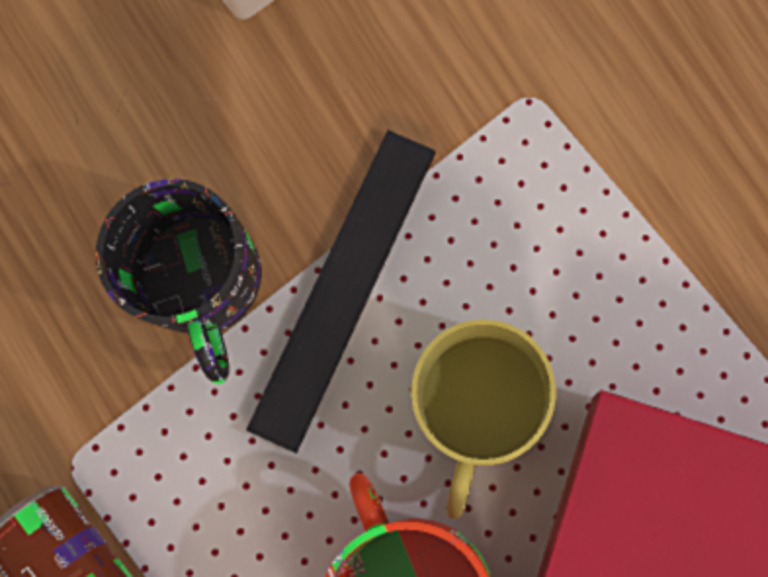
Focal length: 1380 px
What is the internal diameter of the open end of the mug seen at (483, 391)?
7 centimetres.
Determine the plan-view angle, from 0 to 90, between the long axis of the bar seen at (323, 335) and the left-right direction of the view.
65°.
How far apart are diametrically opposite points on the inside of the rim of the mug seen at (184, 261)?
7 centimetres.
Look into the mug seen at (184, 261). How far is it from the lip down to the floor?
8 centimetres.
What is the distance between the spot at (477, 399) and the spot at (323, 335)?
10 centimetres.
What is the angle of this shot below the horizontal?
81°.
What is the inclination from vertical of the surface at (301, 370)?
90°.
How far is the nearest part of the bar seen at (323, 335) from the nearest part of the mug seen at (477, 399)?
5 centimetres.
